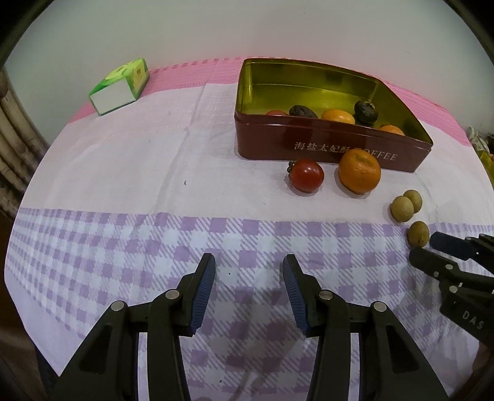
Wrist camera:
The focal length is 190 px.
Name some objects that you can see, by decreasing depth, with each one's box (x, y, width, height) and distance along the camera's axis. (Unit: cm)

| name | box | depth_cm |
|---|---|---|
| brown metal box | [235, 58, 198, 114] | 26.0 |
| green tissue pack | [89, 58, 60, 57] | 23.8 |
| dark wrinkled fruit | [354, 101, 25, 24] | 19.9 |
| orange tangerine | [321, 109, 34, 15] | 17.2 |
| dark wrinkled fruit | [289, 105, 29, 13] | 16.8 |
| orange tangerine | [379, 125, 26, 11] | 15.6 |
| red cherry tomato | [287, 159, 37, 34] | 14.5 |
| orange tangerine | [338, 149, 43, 45] | 13.8 |

